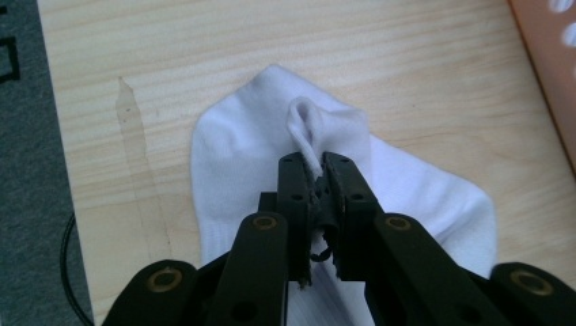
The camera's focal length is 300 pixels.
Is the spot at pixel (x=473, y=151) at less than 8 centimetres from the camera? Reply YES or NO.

NO

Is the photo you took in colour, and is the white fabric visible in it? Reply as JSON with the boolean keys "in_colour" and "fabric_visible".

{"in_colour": true, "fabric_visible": true}

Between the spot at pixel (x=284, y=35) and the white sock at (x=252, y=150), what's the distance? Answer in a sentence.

Measured point to point, the spot at pixel (x=284, y=35) and the white sock at (x=252, y=150) are 6.1 centimetres apart.

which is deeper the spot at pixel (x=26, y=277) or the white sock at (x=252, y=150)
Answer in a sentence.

Depth comparison of the spot at pixel (x=26, y=277) and the white sock at (x=252, y=150): the farther is the spot at pixel (x=26, y=277).

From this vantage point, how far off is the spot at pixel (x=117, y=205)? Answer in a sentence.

The spot at pixel (x=117, y=205) is at a depth of 12.7 centimetres.

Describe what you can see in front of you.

My black gripper is pinching a piece of white fabric that looks like a sock, which lies on a light wooden surface. A dark grey textured area and a black cable are visible on the left. Part of an orange-brown object with pale oval spots shows in the top right corner.

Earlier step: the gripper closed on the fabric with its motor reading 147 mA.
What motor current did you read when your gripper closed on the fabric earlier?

147 mA

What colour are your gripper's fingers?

Black

